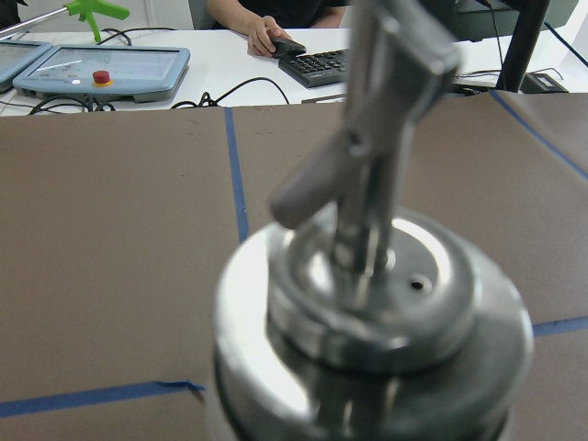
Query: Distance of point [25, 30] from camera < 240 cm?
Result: Yes.
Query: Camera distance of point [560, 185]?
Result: About 47.6 cm.
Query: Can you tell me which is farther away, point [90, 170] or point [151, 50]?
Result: Point [151, 50].
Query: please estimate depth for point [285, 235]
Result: About 15.7 cm.
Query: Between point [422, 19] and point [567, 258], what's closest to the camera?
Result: Point [422, 19].
